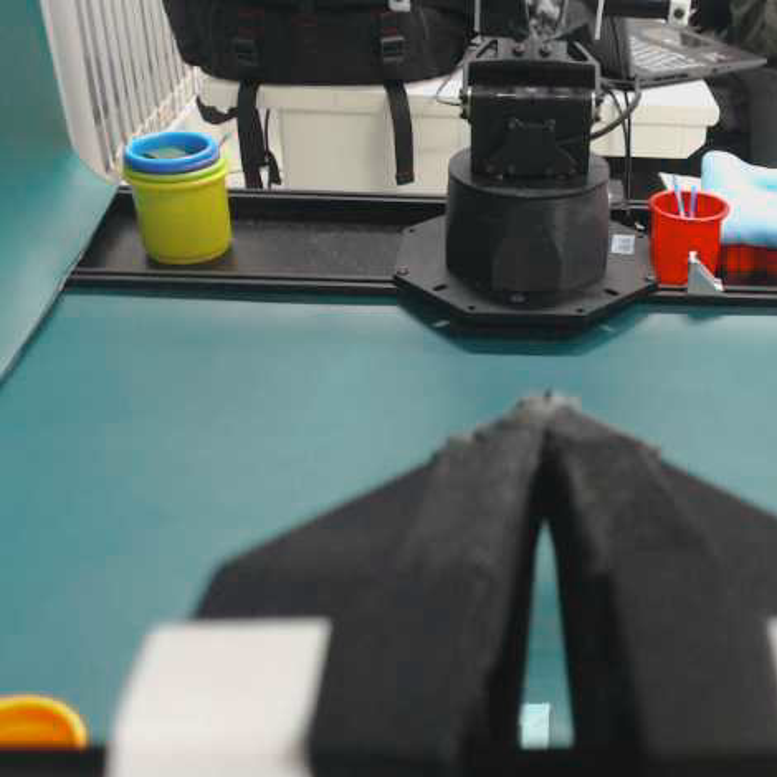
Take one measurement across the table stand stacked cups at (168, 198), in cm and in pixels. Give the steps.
Physical size ≈ 7.4 cm
Endpoints: (133, 201), (227, 194)
Size in the image = sqrt((227 - 133)^2 + (201 - 194)^2) = 94 px
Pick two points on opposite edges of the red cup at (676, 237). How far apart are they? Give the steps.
Physical size ≈ 5.5 cm
Endpoints: (650, 237), (719, 237)
Size in the image = 719 - 650 = 69 px
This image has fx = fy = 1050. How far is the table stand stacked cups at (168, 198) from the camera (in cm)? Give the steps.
Depth = focal length * physical size / size in the image = 1050 * 7.4 / 94 = 82.7 cm
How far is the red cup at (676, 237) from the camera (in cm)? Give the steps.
Depth = focal length * physical size / size in the image = 1050 * 5.5 / 69 = 83.7 cm
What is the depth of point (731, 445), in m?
0.662
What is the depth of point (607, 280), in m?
0.803
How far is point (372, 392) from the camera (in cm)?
70.7
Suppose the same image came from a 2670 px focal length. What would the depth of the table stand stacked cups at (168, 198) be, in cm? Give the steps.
Depth = focal length * physical size / size in the image = 2670 * 7.4 / 94 = 210.2 cm
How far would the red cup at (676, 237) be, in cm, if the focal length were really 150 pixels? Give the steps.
Depth = focal length * physical size / size in the image = 150 * 5.5 / 69 = 12.0 cm
